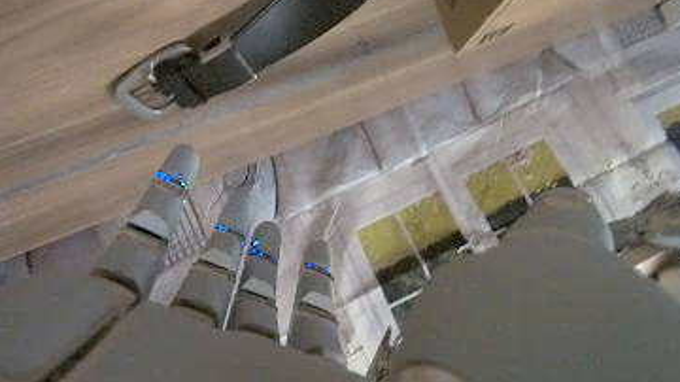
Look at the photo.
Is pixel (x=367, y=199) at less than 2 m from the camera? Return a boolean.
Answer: True
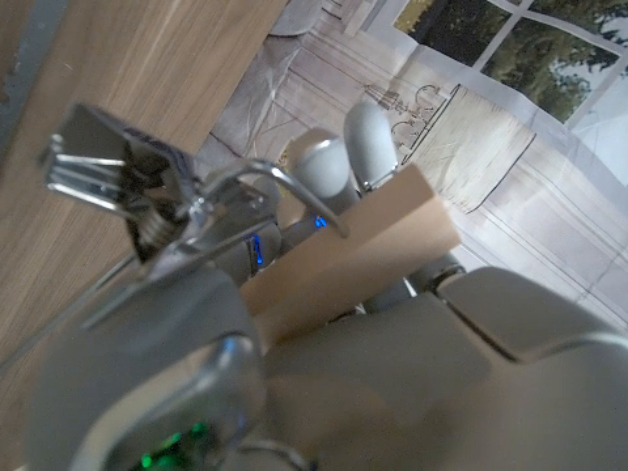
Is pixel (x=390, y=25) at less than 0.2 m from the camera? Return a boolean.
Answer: False
